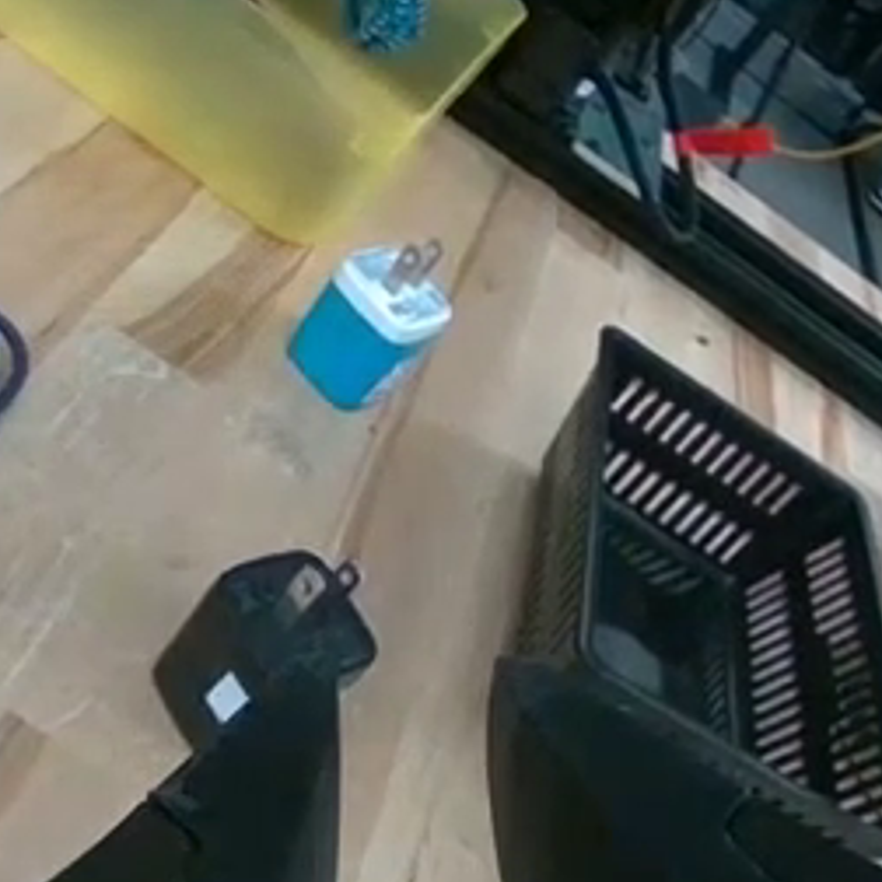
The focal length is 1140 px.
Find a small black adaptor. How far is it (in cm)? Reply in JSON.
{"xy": [274, 635], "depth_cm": 24.0}
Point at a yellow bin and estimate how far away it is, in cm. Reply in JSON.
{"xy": [288, 113], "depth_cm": 37.4}
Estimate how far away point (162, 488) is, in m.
0.303
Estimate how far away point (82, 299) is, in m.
0.334
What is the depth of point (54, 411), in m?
0.300
